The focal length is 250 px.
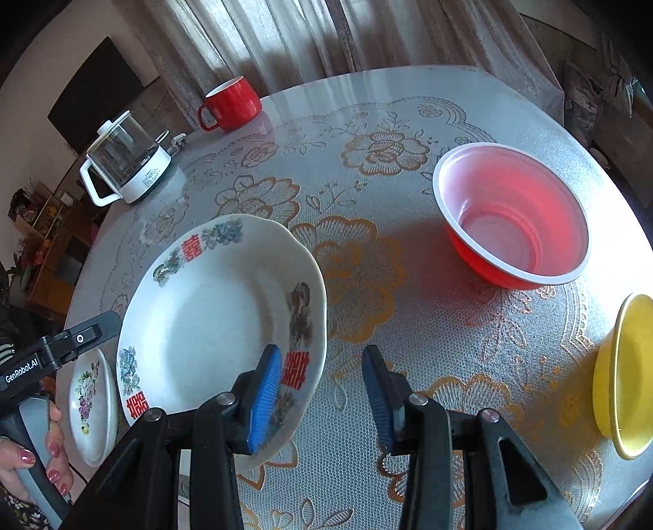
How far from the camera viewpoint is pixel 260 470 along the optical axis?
0.132 metres

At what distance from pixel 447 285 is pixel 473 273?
0.90 inches

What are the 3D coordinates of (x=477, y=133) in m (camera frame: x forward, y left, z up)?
(0.211, -0.185, 0.178)

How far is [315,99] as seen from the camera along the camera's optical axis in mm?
346

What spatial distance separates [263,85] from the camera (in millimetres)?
1129

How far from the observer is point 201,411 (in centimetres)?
6.8

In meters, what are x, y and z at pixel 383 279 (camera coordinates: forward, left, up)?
(0.170, -0.044, 0.003)

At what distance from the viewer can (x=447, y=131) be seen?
22.4 centimetres

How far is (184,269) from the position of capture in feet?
0.662

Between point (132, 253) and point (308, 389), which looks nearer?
point (308, 389)

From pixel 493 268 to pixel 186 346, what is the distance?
0.224 meters

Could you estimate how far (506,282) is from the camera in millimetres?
111

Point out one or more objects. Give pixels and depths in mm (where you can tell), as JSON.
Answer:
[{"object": "round table", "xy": [408, 122], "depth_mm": 248}, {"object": "yellow bowl", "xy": [624, 379]}, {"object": "red bowl", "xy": [514, 220], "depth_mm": 152}]

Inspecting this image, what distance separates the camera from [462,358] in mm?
131

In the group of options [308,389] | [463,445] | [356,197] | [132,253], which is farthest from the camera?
[132,253]

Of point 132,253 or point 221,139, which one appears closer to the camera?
point 132,253

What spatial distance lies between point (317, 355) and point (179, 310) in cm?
14.8

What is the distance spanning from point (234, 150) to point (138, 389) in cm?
34.5
